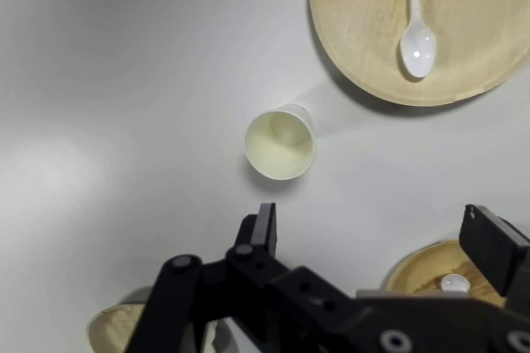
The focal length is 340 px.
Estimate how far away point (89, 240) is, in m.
0.57
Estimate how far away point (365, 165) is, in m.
0.45
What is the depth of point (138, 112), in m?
0.46
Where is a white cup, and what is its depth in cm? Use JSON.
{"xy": [279, 134], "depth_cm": 44.8}
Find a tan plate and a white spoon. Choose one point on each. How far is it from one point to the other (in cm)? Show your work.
Tan plate: pixel (489, 28), depth ≈ 36.2 cm
White spoon: pixel (418, 38), depth ≈ 36.6 cm
Offset across the image ≈ 7.5 cm
Depth offset = 36.6 - 36.2 = 0.4 cm
Total distance = √(offset across the image² + depth offset²) = √(7.5² + 0.4²) = 7.5 cm
